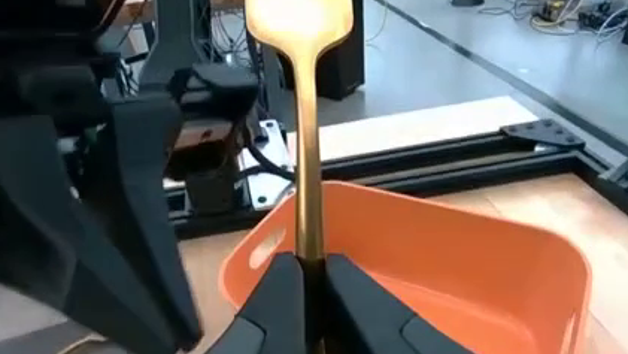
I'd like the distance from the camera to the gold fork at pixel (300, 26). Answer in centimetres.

11.2 centimetres.

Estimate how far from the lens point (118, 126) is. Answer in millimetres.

152 millimetres.

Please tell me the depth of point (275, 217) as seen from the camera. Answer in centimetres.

36.0 centimetres.

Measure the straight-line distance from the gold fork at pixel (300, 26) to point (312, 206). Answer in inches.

1.6 inches.

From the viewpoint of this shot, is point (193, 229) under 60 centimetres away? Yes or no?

Yes.

